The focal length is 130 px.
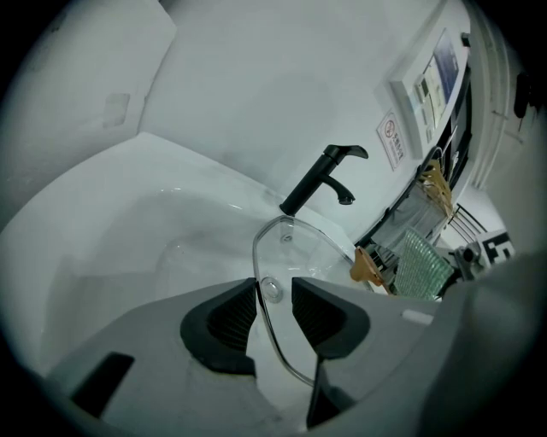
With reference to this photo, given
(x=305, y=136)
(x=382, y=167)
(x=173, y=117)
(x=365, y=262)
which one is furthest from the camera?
(x=382, y=167)

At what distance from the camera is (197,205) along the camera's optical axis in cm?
18.0

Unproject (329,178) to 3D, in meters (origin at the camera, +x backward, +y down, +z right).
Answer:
(-0.235, -0.072, 0.108)

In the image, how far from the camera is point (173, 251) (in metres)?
0.185

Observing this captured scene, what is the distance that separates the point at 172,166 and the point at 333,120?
38.8 cm

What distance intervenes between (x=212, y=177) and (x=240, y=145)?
0.117 m

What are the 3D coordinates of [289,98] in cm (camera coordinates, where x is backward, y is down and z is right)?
(-23.4, -27.0, 3.5)

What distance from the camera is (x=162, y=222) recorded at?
15.6 cm

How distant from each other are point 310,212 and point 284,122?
275 mm

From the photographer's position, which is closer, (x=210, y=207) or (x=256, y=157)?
(x=210, y=207)

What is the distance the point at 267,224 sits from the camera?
254mm

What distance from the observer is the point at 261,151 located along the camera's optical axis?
11.62 inches

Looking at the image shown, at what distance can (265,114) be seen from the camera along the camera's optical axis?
24.6 cm

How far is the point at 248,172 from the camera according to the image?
1.050 feet

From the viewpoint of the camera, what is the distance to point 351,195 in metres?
0.203

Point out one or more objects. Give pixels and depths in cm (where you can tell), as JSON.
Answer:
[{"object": "round sign", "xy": [393, 141]}, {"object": "lid", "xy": [295, 248], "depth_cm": 31.3}, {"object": "faucet", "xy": [320, 180], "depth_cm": 25.0}]

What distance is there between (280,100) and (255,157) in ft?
0.487

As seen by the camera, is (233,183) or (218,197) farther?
(233,183)
